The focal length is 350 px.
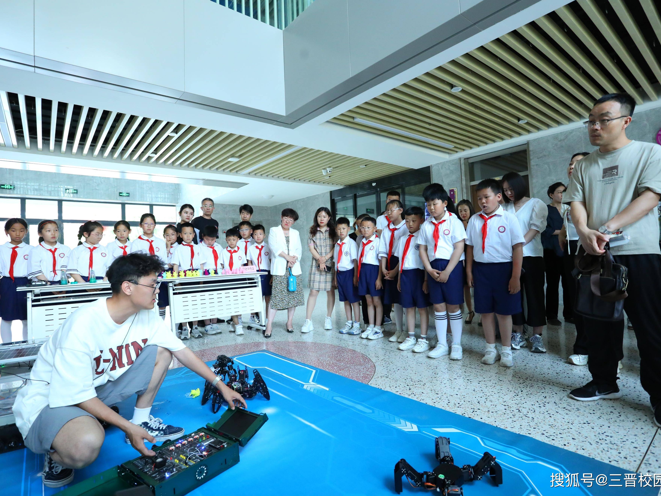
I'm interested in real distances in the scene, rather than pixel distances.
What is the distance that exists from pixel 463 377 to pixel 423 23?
2916 mm

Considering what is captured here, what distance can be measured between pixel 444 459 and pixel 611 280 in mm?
1204

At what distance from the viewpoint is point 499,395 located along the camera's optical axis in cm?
221

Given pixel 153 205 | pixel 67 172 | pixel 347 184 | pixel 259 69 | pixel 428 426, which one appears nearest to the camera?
pixel 428 426

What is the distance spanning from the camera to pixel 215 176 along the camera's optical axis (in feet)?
25.2

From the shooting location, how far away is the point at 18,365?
8.09ft

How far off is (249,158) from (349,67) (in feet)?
11.2

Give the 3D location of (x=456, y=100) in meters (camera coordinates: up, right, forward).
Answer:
(1.83, 1.57, 4.37)

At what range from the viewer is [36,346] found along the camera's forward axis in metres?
2.56

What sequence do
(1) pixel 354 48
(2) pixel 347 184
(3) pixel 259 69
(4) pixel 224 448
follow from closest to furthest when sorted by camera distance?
(4) pixel 224 448 < (1) pixel 354 48 < (3) pixel 259 69 < (2) pixel 347 184

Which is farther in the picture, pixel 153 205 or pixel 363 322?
pixel 153 205

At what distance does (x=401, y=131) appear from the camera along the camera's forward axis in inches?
208

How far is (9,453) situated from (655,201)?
3.39 meters

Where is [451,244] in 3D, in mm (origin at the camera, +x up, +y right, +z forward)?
(27, 1064, 3083)

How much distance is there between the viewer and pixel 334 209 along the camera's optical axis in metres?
10.2

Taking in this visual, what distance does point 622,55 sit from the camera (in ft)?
11.2

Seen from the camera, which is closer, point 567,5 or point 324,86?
point 567,5

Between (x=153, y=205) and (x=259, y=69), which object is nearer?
(x=259, y=69)

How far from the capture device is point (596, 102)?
1785 mm

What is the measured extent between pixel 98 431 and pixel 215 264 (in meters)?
3.55

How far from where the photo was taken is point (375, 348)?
3471 mm

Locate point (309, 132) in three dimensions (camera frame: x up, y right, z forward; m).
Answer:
(1.69, -0.31, 5.13)

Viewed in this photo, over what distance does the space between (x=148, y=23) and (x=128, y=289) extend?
350 centimetres
